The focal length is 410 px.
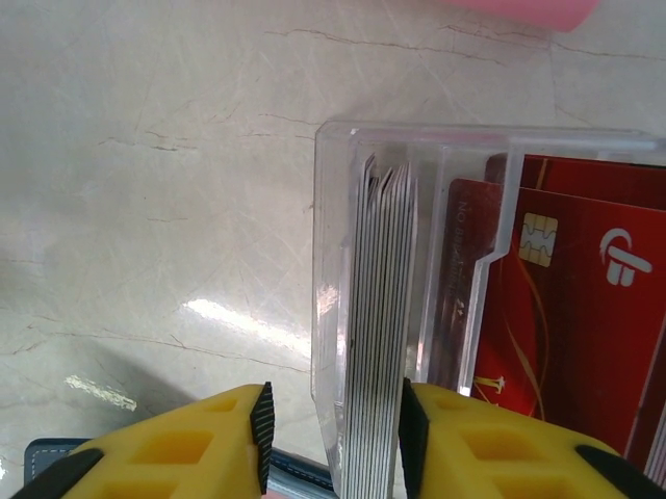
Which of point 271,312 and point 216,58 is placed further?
point 271,312

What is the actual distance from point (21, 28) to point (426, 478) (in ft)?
0.619

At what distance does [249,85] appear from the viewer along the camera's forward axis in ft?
0.443

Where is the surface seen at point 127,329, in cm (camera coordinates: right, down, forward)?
(-8.5, 3.3, 17.3)

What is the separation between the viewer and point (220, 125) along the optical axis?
0.461 ft

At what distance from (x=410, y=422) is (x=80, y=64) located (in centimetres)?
15.9

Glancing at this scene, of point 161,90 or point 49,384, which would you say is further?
point 49,384

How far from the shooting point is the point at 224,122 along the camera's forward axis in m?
0.140

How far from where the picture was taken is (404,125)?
12.9 centimetres

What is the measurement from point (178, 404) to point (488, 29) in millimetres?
184

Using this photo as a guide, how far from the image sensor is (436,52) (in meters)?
0.122

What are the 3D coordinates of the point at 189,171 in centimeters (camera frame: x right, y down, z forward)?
(-5.0, -2.9, 14.7)

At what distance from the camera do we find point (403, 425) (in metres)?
0.084

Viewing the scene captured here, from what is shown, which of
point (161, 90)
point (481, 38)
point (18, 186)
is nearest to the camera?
point (481, 38)

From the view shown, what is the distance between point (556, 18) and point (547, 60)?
0.057 feet

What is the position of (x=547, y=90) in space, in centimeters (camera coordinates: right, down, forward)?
(6.4, -4.7, 11.9)

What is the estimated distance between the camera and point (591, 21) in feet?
0.368

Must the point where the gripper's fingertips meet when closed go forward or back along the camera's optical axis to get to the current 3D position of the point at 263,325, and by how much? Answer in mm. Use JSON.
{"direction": "forward", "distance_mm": 66}

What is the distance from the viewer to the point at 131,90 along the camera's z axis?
0.143m

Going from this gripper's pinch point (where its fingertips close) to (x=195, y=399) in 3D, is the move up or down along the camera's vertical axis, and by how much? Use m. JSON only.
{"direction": "down", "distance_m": 0.029}

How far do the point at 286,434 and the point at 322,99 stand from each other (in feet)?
0.438

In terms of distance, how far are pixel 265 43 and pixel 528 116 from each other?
85 millimetres

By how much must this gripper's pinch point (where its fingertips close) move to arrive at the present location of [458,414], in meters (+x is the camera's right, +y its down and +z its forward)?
(0.022, -0.006, -0.020)

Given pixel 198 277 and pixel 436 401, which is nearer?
pixel 436 401

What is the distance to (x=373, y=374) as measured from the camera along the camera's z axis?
78mm

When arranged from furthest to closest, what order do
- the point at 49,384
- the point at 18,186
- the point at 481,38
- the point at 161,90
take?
1. the point at 49,384
2. the point at 18,186
3. the point at 161,90
4. the point at 481,38

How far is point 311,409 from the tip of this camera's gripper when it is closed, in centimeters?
7.9
